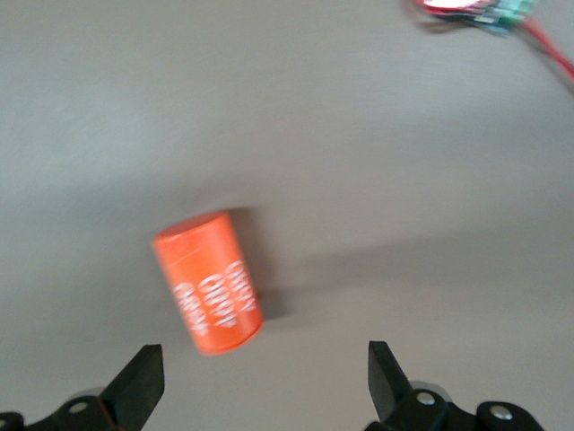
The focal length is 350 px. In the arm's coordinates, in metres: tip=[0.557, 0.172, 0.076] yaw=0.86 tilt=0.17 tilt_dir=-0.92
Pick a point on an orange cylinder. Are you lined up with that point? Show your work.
Orange cylinder: pixel (208, 283)
Going straight down, the gripper lands at: (279, 276)
Error right in the image ≈ -0.039 m
Error up in the image ≈ 0.014 m (as if seen from straight overhead; perspective puts the point's pixel below the landing spot)
Image right, in the arm's axes = (cos(yaw), sin(yaw)) = (cos(0.86), sin(0.86)) = (0.652, 0.758)
Image up, in the arm's axes = (-sin(yaw), cos(yaw)) = (-0.758, 0.652)
Move = error right × image right + error up × image up = -0.039 × (0.652, 0.758) + 0.014 × (-0.758, 0.652) = (-0.036, -0.020) m
Target = tip + move = (0.557, 0.172) + (-0.036, -0.020) = (0.521, 0.152) m
Distance to move = √((-0.036)² + (-0.020)²) = 0.041 m
Lined up (within 0.02 m)? 0.041 ≥ 0.02, so no
